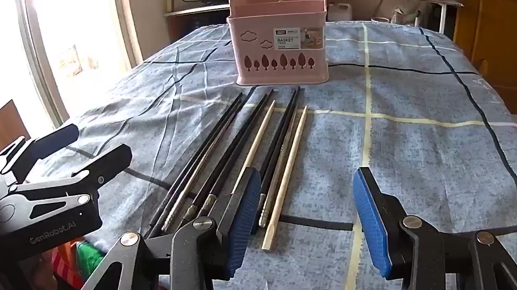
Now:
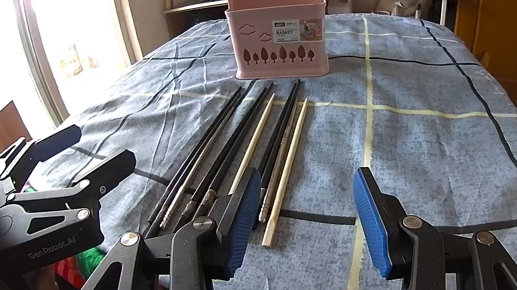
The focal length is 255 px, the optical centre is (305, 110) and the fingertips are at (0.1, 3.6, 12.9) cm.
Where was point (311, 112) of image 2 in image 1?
[310, 119]
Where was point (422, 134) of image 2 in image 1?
[419, 142]
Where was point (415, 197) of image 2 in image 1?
[411, 204]
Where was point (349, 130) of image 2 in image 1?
[348, 137]
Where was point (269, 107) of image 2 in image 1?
[269, 114]
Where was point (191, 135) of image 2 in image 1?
[192, 140]
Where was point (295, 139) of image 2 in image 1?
[295, 145]
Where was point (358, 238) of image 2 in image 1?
[355, 243]
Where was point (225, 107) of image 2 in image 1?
[226, 112]
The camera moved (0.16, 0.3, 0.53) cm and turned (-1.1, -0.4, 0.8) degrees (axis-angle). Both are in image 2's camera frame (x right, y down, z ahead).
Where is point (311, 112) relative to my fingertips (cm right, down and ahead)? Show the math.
Same point in image 1: (310, 119)
Lens distortion: small
Corrected for the turn = (310, 119) rotated by (1.1, 0.4, -0.8) degrees = (312, 114)
Parallax in y = 114 - 112 = 2 px, too small to triangulate
Depth by eye ≈ 30.2 cm
Right of the camera = (x - centre x) · depth / focal length = (311 - 305) · 30.2 / 255 = 0.7 cm
Down from the camera = (y - centre y) · depth / focal length = (112 - 110) · 30.2 / 255 = 0.2 cm
From the fingertips = (right, down, depth) - fingertips = (0.7, 0.2, 30.2) - (0.1, 3.6, 12.9) = (0.6, -3.4, 17.3) cm
Would closing now pinch that exact spot? no
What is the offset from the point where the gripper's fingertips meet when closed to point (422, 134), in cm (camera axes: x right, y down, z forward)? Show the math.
Same point in image 1: (419, 142)
Lens distortion: small
Corrected for the turn = (419, 142) rotated by (1.1, 0.4, -0.8) degrees = (421, 136)
Parallax in y = 136 - 134 = 2 px, too small to triangulate
Depth by eye ≈ 25.1 cm
Right of the camera ≈ 12.5 cm
Down from the camera ≈ 2.5 cm
From the fingertips = (right, down, depth) - fingertips = (12.5, 2.5, 25.1) - (0.1, 3.6, 12.9) = (12.4, -1.1, 12.2) cm
Would closing now pinch that exact spot? no
